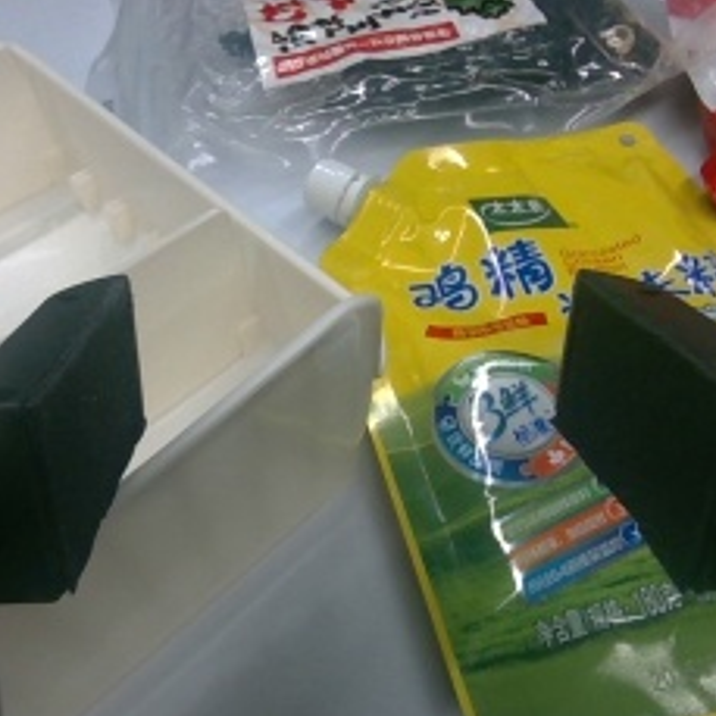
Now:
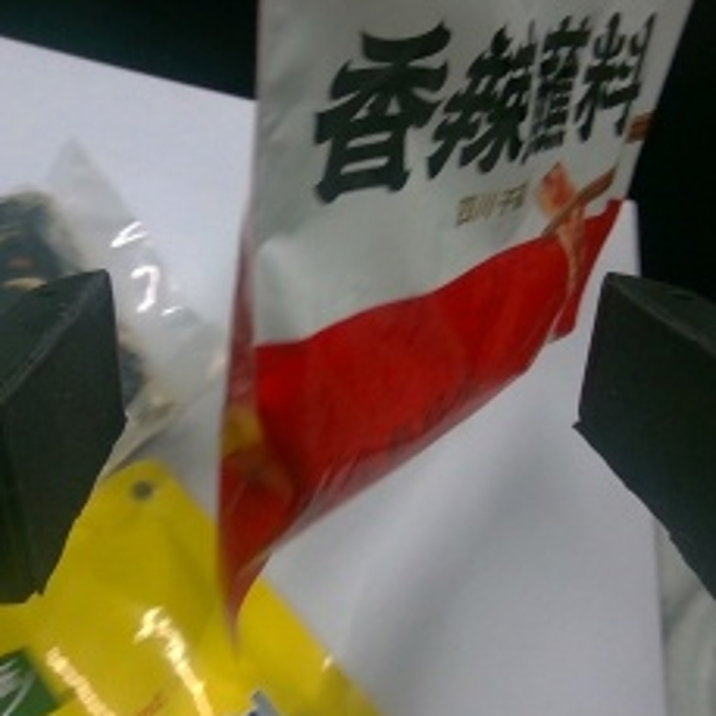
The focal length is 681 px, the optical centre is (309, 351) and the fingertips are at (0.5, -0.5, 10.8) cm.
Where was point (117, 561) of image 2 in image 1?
[608, 173]
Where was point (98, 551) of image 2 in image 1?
[595, 165]
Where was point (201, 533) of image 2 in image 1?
[673, 173]
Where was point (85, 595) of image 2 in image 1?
[586, 183]
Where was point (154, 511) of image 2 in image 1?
[637, 153]
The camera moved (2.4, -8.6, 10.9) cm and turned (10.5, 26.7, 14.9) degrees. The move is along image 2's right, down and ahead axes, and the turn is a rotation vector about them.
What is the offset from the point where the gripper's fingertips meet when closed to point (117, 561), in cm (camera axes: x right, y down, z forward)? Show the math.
In image 1: (608, 173)
Lens distortion: small
Corrected for the turn = (608, 173) rotated by (-10.5, -26.7, -14.9) degrees = (238, 286)
Parallax in y = 286 - 561 = -275 px
Pixels from centre = 286 - 351 = -65 px
Depth = (focal length · move down - pixels from centre · move ahead) / parallax = (681 · (-8.6) - (-65) · 10.9) / (-275) = (-5856.6 - (-708.5)) / (-275) = -5148.1 / (-275) = 18.7 cm
Right of the camera = (x - centre x) · depth / focal length = (117 - 309) · 18.7 / 681 = -5.3 cm
Down from the camera = (y - centre y) · depth / focal length = (561 - 351) · 18.7 / 681 = 5.8 cm
From the fingertips = (right, down, depth) - fingertips = (-5.3, 5.8, 18.7) - (0.5, -0.5, 10.8) = (-5.8, 6.3, 7.9) cm
If I closed now, would that point be between the fingertips? no
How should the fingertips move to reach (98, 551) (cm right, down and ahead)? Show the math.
In image 1: (595, 165)
Lens distortion: small
Corrected for the turn = (595, 165) rotated by (-10.5, -26.7, -14.9) degrees = (226, 281)
Parallax in y = 281 - 551 = -270 px
Pixels from centre = 281 - 351 = -70 px
Depth = (focal length · move down - pixels from centre · move ahead) / parallax = (681 · (-8.6) - (-70) · 10.9) / (-270) = (-5856.6 - (-763)) / (-270) = -5093.6 / (-270) = 18.9 cm
Right of the camera = (x - centre x) · depth / focal length = (98 - 309) · 18.9 / 681 = -5.9 cm
Down from the camera = (y - centre y) · depth / focal length = (551 - 351) · 18.9 / 681 = 5.6 cm
From the fingertips = (right, down, depth) - fingertips = (-5.9, 5.6, 18.9) - (0.5, -0.5, 10.8) = (-6.4, 6.1, 8.1) cm
If I closed now, would that point be between the fingertips? no
